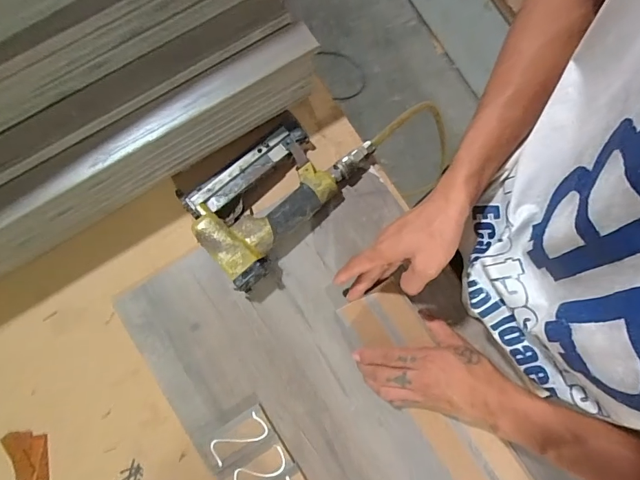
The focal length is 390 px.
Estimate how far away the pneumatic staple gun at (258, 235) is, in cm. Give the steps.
Edge pixels: (371, 140), (237, 289)
Physical span ≈ 24.8 cm
Span in the image = √((371 - 237)² + (289 - 140)²) = 200 px
Depth = focal length × physical span / span in the image = 390 × 24.8 / 200 = 48.4 cm
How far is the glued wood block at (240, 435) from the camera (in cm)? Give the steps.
Edge pixels: (208, 458), (269, 421)
Physical span ≈ 8.1 cm
Span in the image = √((269 - 208)² + (458 - 421)²) = 71 px
Depth = focal length × physical span / span in the image = 390 × 8.1 / 71 = 44.5 cm
